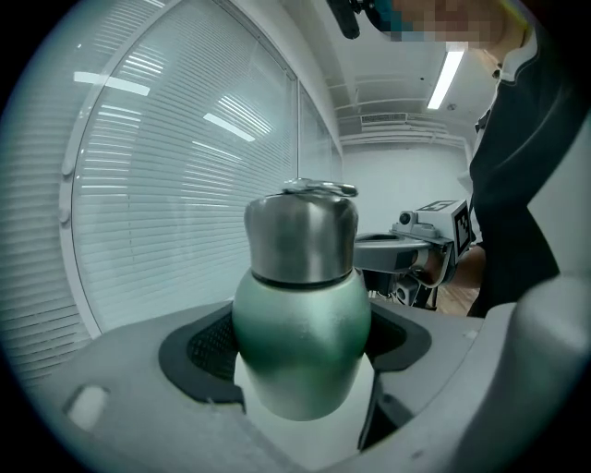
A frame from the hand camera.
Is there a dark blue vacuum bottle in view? nope
What's the camera's distance to the spot at (400, 161) in centimeters? 247.9cm
